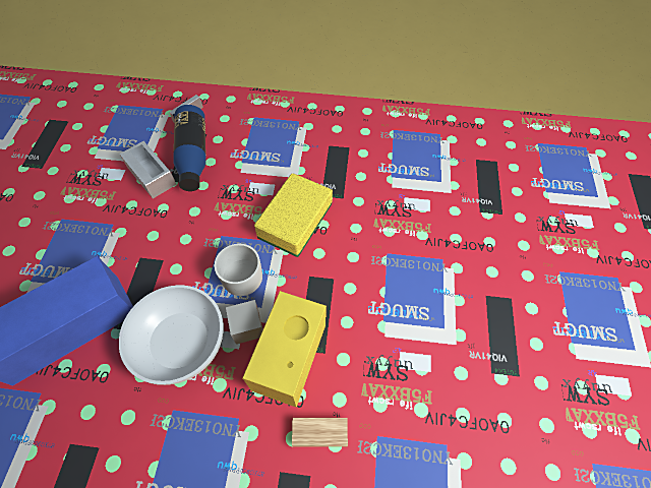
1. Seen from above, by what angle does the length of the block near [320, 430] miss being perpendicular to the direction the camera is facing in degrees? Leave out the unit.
0
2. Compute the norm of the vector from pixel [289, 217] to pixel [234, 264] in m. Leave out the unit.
0.101
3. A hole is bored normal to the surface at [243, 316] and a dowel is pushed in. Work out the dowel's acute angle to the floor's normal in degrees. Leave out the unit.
0
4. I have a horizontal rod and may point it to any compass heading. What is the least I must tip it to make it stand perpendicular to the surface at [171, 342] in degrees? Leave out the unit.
90
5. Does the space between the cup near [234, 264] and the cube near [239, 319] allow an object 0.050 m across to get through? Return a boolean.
false
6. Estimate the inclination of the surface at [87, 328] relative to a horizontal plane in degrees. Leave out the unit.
90
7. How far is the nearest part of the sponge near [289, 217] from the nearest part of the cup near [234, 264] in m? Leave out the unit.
0.033
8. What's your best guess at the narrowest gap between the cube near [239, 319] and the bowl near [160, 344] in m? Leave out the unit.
0.006
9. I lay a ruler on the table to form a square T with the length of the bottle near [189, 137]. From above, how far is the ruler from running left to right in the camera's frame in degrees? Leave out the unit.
9
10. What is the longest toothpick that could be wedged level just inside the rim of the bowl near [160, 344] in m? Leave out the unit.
0.114
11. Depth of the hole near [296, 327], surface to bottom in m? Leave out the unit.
0.006
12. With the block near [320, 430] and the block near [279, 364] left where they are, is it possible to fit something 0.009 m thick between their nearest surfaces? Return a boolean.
true
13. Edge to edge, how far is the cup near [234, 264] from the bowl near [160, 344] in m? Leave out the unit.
0.024
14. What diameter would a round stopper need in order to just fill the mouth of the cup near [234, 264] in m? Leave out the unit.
0.053
